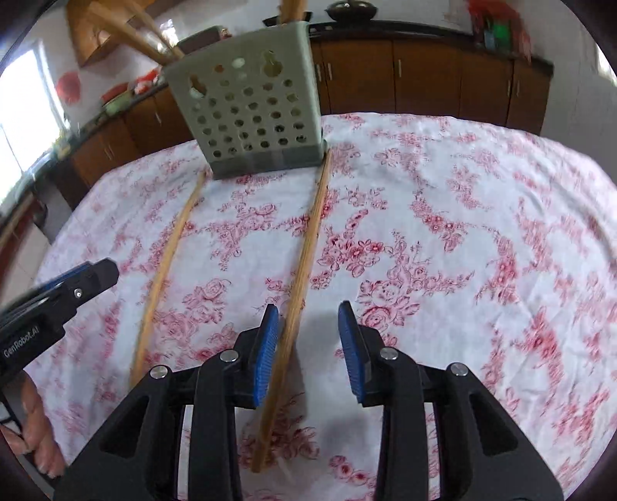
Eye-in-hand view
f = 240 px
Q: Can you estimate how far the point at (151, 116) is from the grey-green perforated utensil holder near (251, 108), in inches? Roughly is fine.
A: 64 inches.
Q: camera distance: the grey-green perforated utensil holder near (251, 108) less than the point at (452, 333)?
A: No.
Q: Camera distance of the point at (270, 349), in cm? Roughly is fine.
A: 9 centimeters.
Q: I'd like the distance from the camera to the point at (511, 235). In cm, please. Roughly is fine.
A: 13 centimeters.
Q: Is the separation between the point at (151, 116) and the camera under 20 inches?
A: No.
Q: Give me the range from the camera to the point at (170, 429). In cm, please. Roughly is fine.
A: 5 centimeters.
